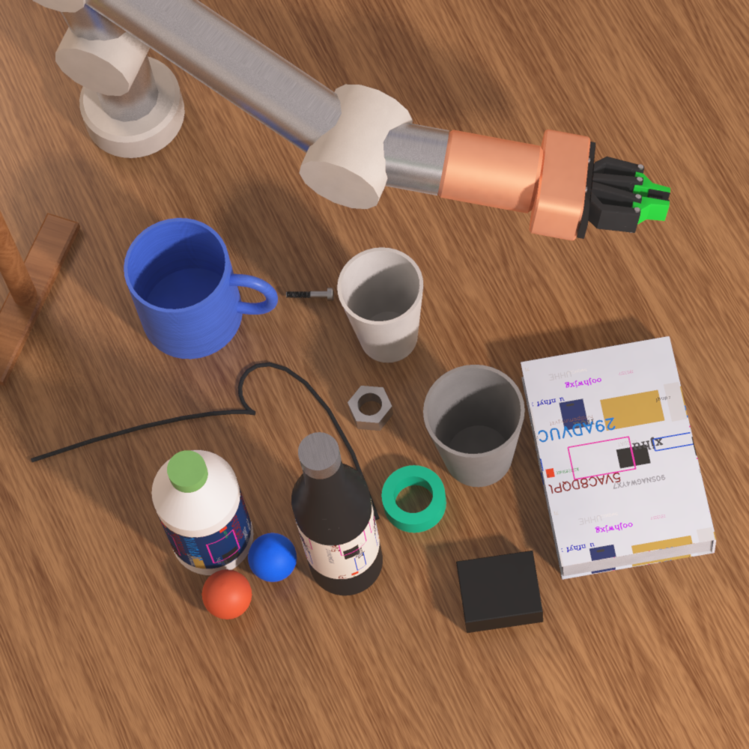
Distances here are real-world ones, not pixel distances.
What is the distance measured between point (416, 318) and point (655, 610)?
11.97 inches

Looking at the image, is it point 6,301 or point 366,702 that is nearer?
point 366,702

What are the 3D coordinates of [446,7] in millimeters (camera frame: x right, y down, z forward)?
(64, -329, 2240)

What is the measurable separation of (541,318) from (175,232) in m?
0.32

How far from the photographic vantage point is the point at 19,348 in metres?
2.12

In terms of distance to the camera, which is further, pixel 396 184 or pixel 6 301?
pixel 6 301

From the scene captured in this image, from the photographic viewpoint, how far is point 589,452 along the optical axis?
6.625 feet

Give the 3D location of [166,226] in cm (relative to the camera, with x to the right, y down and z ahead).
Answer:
(-17.2, -12.2, 207.3)

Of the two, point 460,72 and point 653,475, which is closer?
point 653,475

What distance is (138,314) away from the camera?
82.06 inches

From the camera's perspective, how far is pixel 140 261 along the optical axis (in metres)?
2.09

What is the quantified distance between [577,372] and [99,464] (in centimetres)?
40.3

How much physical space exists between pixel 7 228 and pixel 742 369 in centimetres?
61.4

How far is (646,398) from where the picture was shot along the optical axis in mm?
2035

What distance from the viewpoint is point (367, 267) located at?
2052 mm

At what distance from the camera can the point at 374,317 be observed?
6.933 feet

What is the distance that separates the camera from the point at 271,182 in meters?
2.18
